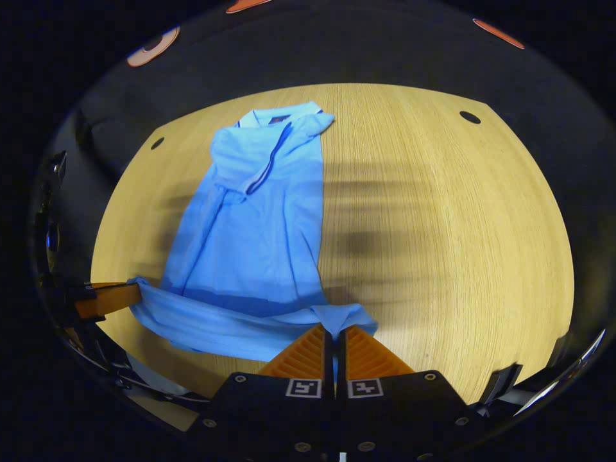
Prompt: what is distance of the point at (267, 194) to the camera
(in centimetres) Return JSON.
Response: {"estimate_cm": 26}

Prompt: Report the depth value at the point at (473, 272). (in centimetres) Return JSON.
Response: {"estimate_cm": 17}

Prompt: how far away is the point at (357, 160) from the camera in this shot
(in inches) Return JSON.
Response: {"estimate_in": 10}

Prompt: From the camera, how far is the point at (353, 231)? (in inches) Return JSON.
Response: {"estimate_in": 9}

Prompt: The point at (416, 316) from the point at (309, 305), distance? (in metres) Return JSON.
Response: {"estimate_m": 0.11}

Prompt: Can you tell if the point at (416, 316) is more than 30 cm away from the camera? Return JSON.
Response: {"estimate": false}

